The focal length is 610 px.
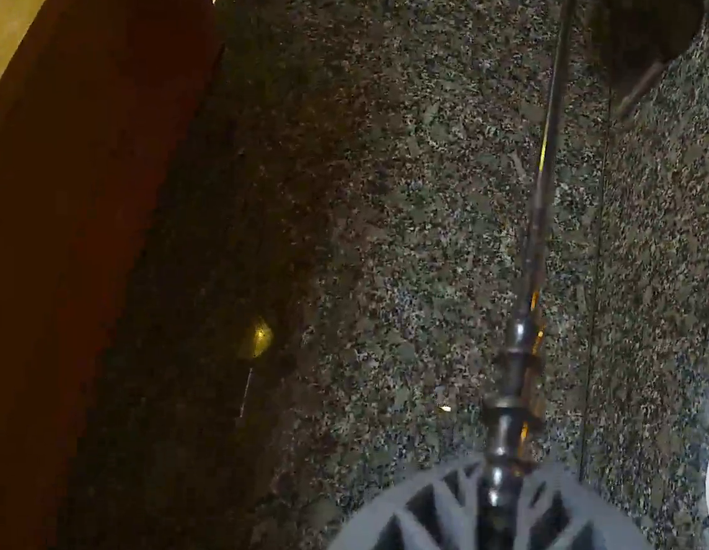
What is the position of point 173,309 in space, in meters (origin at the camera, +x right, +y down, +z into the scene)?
(-0.169, 0.032, 0.591)

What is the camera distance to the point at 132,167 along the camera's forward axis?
557mm

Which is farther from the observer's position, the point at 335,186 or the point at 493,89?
the point at 493,89

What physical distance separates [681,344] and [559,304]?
202 mm

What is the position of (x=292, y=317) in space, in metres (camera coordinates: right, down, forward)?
(-0.061, 0.041, 0.593)

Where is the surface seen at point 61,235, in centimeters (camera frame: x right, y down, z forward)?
(-21.3, -2.9, 46.1)

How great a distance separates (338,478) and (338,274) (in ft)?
0.639

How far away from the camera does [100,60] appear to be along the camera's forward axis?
1.491 feet

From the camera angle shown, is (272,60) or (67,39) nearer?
(67,39)

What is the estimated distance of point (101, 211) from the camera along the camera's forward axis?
51.7 cm

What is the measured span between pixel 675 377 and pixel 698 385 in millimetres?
36

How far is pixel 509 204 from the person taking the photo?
0.646 m

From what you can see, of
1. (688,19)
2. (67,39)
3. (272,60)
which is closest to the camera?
(67,39)

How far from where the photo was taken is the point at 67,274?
0.481 meters

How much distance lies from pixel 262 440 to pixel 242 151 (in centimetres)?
29.5

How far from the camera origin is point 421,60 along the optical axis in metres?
0.708

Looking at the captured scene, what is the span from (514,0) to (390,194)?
0.335m

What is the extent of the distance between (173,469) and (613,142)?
1.878ft

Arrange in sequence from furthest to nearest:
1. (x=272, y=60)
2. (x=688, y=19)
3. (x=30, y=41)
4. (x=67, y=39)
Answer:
(x=272, y=60), (x=688, y=19), (x=67, y=39), (x=30, y=41)

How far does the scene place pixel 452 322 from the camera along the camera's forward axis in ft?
1.958

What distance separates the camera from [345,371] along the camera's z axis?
1.892ft

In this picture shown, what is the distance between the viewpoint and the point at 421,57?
0.710m

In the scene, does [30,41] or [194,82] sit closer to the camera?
[30,41]
